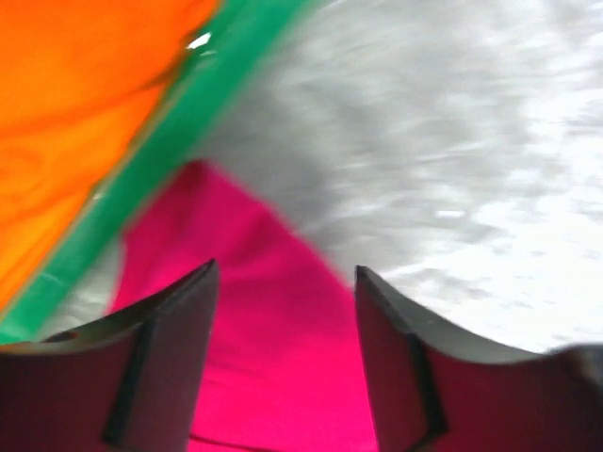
Compute the lateral displacement of the red cloth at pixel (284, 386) from the center of the fingertips. (in millimeters)
4 mm left

Would the orange t-shirt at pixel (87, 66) remain out ahead of the end effector after it moves 70 mm forward? (Y/N)
N

Can you confirm the orange t-shirt lies to the right of the end effector? (Y/N)
N

